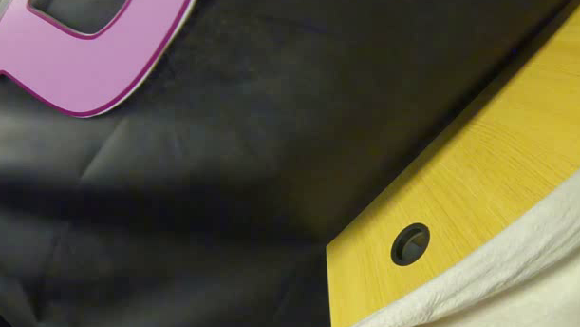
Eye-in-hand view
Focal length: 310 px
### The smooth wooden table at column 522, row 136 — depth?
around 262 mm

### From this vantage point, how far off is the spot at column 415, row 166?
around 395 mm

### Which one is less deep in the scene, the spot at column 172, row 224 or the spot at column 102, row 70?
the spot at column 102, row 70

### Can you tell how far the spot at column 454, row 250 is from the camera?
around 257 mm

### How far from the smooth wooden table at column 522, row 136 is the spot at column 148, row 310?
around 571 mm

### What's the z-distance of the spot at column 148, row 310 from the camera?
around 381 mm

